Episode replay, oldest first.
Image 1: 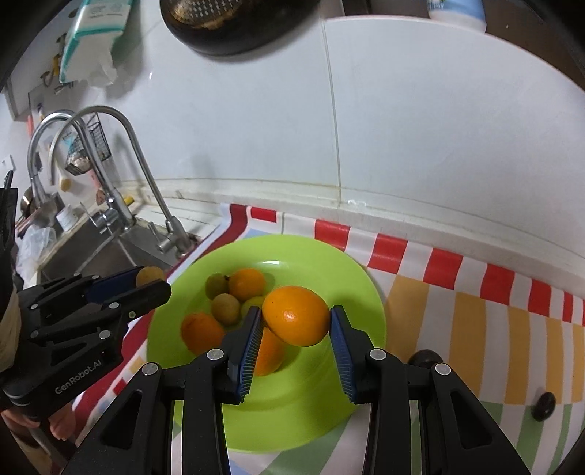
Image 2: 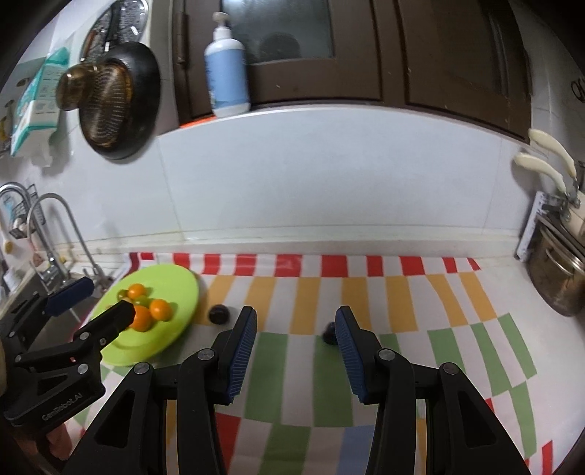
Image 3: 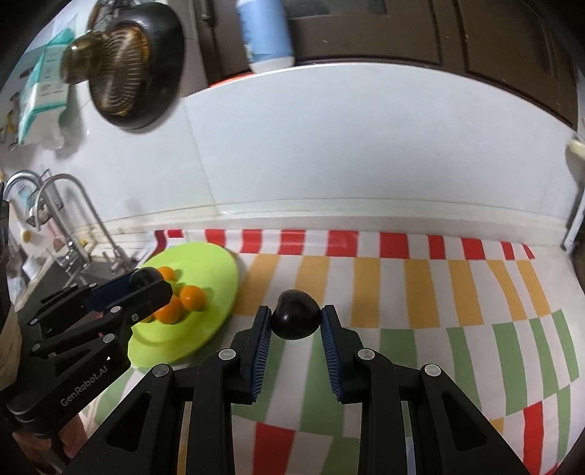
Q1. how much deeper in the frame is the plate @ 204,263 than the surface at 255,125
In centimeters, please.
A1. 6.4

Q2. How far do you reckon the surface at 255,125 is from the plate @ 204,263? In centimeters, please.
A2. 20.8

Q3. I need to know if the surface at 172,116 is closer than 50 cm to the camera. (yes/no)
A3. Yes

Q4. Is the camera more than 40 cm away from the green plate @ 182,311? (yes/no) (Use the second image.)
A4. No

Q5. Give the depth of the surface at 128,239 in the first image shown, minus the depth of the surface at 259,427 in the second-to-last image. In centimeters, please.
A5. 23.4

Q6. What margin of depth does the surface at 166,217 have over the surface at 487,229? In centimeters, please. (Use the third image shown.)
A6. 12.9

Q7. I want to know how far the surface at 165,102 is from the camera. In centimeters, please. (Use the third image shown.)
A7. 22.5

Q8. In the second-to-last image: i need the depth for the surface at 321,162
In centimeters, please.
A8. 30.0

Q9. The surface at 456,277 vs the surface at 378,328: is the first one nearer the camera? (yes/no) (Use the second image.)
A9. No

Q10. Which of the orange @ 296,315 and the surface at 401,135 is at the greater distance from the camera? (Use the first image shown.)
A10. surface at 401,135

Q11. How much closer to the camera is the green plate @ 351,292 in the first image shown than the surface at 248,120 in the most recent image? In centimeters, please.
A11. 5.9

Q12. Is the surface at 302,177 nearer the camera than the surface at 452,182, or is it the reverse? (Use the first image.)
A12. surface at 452,182

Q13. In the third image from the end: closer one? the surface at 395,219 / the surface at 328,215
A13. surface at 395,219

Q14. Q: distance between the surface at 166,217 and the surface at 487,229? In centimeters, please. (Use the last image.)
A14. 56.6

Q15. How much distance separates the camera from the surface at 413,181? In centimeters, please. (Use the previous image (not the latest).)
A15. 30.0

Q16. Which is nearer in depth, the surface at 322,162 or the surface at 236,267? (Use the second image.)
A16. surface at 322,162

